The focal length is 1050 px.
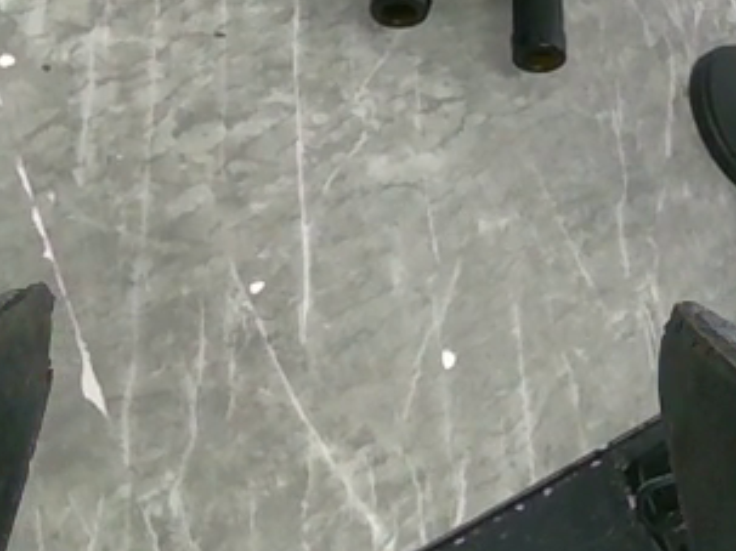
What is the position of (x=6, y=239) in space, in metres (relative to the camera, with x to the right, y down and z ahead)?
(-0.141, -0.015, 0.413)

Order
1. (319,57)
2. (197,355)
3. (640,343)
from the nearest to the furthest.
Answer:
(197,355) → (319,57) → (640,343)

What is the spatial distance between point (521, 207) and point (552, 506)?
160 mm

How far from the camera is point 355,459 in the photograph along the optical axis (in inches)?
18.58

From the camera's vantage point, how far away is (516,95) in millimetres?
603

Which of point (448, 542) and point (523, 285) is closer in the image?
point (448, 542)

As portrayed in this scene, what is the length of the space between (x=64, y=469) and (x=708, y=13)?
56.4 centimetres

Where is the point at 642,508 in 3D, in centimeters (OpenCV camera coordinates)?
(14.4, 12.1, 55.5)

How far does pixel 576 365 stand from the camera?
0.565 meters

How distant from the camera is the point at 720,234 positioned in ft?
2.211

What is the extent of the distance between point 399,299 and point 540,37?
0.165 meters

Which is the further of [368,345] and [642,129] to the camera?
[642,129]

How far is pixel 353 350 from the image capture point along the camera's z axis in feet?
1.601

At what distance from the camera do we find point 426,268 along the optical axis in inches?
20.75

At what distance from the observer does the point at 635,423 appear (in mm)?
577

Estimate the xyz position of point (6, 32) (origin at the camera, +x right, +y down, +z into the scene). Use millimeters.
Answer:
(-152, -102, 437)

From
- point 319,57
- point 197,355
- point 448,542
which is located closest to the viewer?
point 197,355

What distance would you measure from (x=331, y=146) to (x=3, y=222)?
0.545 ft

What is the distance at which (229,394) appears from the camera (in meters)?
0.447

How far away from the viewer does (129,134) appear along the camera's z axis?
17.93 inches

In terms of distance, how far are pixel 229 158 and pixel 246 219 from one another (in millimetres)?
29

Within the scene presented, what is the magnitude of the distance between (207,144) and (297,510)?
0.166 metres
